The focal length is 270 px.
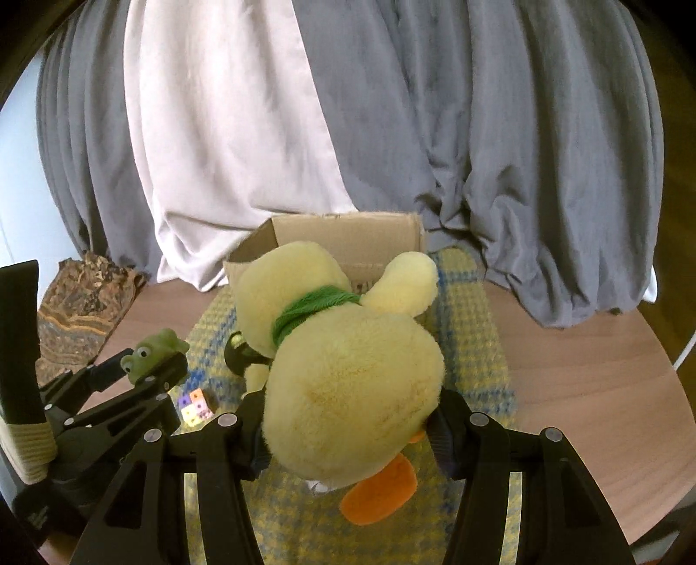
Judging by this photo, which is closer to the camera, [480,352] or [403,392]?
[403,392]

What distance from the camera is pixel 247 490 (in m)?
0.221

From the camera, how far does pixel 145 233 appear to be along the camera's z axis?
2.041 ft

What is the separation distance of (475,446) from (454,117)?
0.528 meters

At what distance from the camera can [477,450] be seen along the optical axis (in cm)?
6.1

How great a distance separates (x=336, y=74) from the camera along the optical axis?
34.7 cm

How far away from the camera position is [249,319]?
4.17 inches

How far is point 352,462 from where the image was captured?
0.073 meters

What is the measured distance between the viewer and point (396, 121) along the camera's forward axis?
35.9cm

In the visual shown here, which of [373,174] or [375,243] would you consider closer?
[375,243]

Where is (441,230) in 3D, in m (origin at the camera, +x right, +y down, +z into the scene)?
(0.195, -0.149, 0.551)

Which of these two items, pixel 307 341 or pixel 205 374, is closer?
pixel 307 341

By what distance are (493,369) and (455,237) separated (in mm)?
347

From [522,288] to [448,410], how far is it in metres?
0.435

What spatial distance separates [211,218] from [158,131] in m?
0.218

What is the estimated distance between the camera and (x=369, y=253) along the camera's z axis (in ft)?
1.357

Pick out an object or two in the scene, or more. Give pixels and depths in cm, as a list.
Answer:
- open brown cardboard box [348, 230]: 39.7 cm
- green scarf [313, 306]: 10.0 cm

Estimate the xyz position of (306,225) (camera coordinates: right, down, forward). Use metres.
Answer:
(-0.071, -0.113, 0.405)
